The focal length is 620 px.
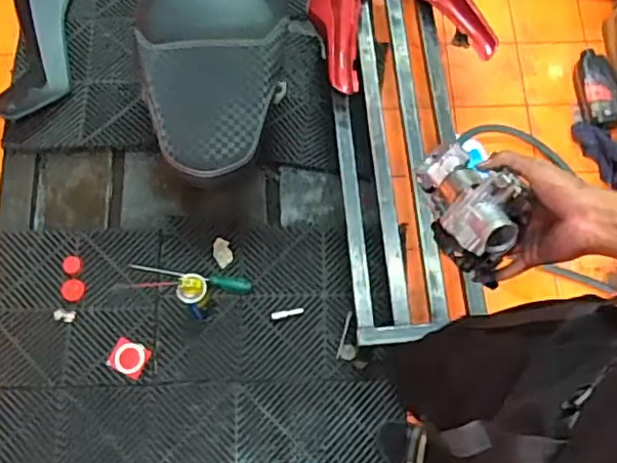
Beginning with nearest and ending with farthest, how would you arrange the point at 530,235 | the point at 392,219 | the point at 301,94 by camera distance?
the point at 530,235 < the point at 392,219 < the point at 301,94

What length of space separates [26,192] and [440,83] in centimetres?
109.6

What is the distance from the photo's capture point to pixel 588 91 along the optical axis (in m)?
1.708

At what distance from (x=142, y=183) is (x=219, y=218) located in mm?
222

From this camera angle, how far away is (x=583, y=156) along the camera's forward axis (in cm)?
171.6

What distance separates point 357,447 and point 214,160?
729mm

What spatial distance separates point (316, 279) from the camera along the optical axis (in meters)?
1.563

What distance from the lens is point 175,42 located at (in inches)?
51.87

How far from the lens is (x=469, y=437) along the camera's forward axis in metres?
0.501

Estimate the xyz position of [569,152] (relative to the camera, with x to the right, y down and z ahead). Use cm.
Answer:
(71.7, -21.8, 171.6)

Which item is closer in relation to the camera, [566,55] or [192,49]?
[192,49]

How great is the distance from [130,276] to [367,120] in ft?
2.289

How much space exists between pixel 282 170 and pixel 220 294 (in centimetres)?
37.1

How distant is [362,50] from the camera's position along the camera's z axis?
163.5 centimetres

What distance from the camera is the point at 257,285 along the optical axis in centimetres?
155.1

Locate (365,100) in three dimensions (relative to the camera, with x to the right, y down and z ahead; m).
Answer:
(0.137, -0.315, 1.505)

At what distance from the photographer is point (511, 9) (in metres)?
1.827

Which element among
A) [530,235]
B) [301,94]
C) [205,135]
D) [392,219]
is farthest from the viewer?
[301,94]

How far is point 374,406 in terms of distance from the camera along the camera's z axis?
1.467m

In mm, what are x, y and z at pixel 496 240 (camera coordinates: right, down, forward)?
(188, 9, 622)

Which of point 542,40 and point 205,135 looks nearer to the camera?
point 205,135

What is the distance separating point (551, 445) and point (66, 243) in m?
1.398

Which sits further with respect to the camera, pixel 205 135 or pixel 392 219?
pixel 392 219
